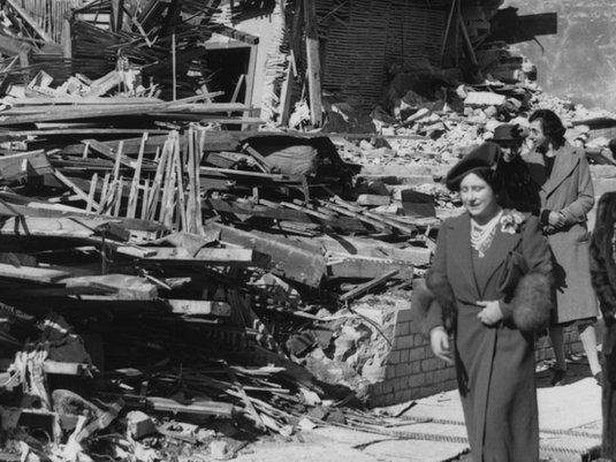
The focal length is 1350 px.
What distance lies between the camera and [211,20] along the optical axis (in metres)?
17.9

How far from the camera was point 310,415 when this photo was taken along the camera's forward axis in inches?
340

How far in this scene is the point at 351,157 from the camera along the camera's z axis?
15.9 meters

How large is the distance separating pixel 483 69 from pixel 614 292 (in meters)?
14.5

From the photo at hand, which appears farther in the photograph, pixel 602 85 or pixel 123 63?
pixel 602 85

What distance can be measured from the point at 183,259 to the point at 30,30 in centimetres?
1042

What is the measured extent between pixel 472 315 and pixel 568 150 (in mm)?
3945

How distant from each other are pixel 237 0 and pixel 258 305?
9043 mm

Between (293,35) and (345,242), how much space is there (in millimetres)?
7289

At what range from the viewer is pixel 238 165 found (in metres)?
11.3

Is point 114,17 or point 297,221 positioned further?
point 114,17

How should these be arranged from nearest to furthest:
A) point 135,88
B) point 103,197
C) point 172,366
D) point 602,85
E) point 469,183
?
point 469,183 → point 172,366 → point 103,197 → point 135,88 → point 602,85

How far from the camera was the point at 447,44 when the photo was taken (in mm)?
19988

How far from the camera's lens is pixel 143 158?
10.5 metres

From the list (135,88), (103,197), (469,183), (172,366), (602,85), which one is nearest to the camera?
(469,183)

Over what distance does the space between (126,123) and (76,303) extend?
296 centimetres

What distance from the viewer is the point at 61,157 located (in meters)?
10.6

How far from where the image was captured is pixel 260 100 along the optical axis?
17489 mm

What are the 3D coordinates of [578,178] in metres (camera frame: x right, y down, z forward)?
(1.99, -0.39, 9.86)

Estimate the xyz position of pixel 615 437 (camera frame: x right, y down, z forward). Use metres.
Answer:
(1.42, 0.95, 6.15)

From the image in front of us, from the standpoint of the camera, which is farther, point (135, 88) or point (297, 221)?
point (135, 88)

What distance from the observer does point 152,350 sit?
8585 millimetres

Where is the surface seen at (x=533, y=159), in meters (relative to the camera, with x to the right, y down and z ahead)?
(1.68, -0.53, 9.96)
